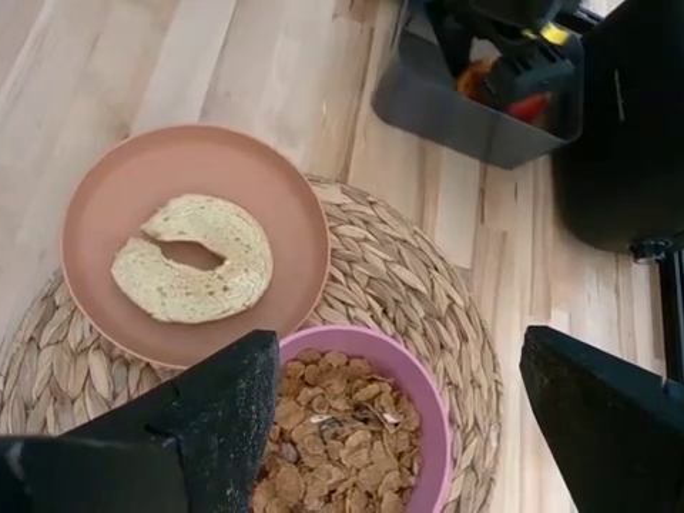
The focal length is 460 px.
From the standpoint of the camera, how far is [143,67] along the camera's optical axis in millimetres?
397

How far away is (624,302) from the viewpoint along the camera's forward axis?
497mm

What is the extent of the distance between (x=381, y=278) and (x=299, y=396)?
135mm

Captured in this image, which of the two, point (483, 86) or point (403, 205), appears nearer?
point (483, 86)

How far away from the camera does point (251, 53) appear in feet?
1.42

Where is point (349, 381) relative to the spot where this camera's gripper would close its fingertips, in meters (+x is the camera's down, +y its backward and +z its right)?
(0.067, -0.214, -0.010)

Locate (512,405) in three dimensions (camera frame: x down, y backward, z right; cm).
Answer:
(13.8, -41.9, 15.8)

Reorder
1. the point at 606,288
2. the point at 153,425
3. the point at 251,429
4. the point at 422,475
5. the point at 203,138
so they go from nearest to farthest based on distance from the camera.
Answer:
1. the point at 153,425
2. the point at 251,429
3. the point at 422,475
4. the point at 203,138
5. the point at 606,288

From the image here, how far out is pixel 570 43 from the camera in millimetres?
497

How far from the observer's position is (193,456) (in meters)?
0.06

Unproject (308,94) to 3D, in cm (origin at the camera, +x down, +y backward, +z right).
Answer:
(-15.3, -44.1, -3.1)

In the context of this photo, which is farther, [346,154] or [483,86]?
[346,154]

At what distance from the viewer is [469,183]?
0.47 m

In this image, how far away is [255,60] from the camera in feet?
1.42

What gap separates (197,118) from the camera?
15.73 inches

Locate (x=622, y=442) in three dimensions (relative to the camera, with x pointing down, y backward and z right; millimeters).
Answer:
(30, -71, 45)

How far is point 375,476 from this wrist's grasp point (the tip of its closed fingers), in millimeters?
221

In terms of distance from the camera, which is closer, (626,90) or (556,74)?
(556,74)

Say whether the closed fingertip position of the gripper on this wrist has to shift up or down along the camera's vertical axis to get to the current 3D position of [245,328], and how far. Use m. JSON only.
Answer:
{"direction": "down", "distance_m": 0.034}

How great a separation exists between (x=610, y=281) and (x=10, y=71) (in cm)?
59.1

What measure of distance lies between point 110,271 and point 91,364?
0.210ft

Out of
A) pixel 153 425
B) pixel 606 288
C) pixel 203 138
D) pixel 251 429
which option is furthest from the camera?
pixel 606 288

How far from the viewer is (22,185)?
343mm

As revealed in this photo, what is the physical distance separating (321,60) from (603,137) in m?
0.29

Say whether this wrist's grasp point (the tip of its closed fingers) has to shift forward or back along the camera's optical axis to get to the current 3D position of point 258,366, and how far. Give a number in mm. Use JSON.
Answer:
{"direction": "back", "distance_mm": 19}

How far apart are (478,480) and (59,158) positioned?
1.373 ft

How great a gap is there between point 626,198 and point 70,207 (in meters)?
0.46
